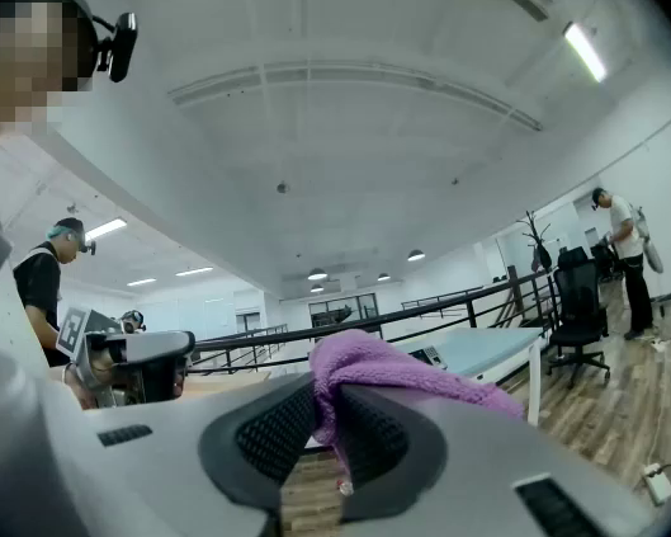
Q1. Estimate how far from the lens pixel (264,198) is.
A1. 11.0ft, roughly.

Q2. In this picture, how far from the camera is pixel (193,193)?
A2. Approximately 6.4ft.

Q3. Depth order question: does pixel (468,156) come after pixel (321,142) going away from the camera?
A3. Yes.

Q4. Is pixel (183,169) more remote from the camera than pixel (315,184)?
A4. No.

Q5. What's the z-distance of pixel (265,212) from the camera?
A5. It's 12.1ft away.

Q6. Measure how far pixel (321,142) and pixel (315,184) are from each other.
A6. 2.8ft or so.

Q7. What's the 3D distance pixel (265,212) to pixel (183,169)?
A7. The distance is about 6.6ft.

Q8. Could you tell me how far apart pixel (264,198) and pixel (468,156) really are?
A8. Looks like 13.3ft.

